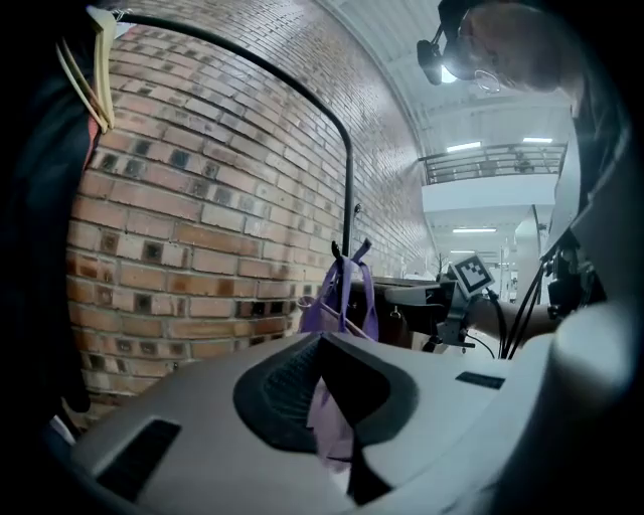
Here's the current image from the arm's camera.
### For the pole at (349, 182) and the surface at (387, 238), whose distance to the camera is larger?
the surface at (387, 238)

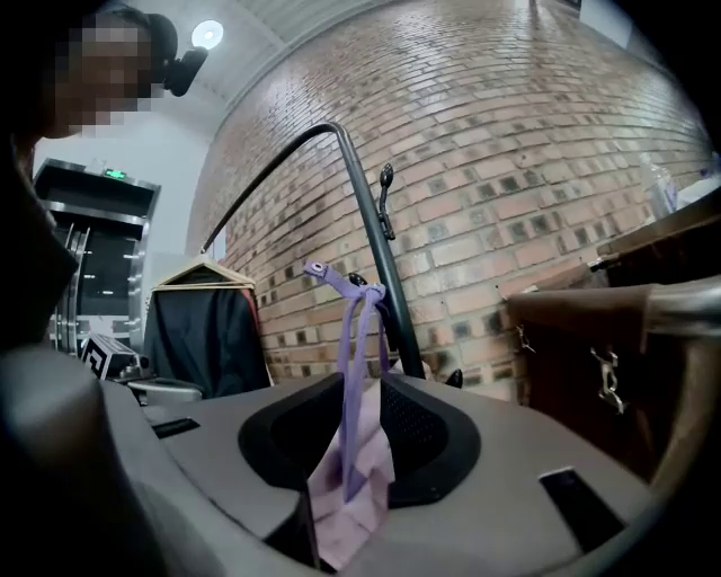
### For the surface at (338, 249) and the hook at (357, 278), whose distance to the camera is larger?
the surface at (338, 249)

